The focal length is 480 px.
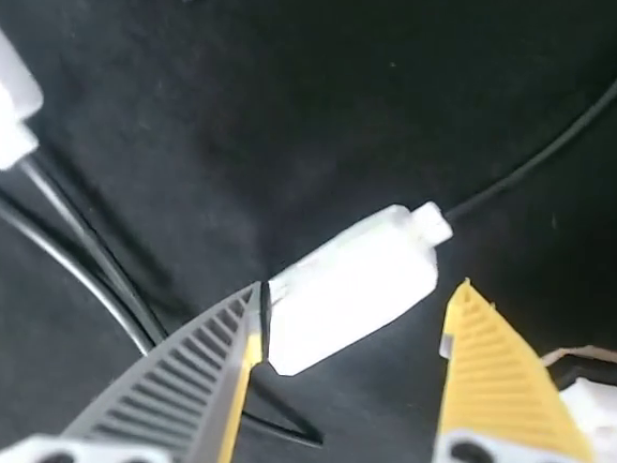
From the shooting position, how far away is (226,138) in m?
0.128

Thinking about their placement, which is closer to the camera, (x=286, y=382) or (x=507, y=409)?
(x=507, y=409)

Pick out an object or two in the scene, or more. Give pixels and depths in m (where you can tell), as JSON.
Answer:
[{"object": "white connector", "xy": [336, 295], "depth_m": 0.125}, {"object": "thin black cable", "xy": [546, 152]}, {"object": "black cloth", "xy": [282, 101], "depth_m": 0.124}]

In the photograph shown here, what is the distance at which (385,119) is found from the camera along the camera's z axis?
12.6 cm

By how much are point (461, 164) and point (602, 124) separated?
1.45 inches

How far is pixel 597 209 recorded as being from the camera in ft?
0.449

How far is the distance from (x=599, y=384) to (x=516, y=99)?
0.296 feet

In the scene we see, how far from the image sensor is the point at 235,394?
0.326 feet

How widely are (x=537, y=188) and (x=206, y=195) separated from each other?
9.1cm

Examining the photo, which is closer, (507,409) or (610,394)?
(507,409)

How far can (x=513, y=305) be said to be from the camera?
0.150 metres

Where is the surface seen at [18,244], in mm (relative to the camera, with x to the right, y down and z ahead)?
(-85, 4, 141)

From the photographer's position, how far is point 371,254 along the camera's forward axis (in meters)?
0.123

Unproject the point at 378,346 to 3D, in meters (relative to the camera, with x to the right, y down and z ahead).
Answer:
(0.023, 0.037, 0.157)

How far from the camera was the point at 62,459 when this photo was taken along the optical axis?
0.234 feet

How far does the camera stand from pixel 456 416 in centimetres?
8.6

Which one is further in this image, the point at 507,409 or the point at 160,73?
the point at 160,73

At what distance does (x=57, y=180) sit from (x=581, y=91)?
14.0 centimetres
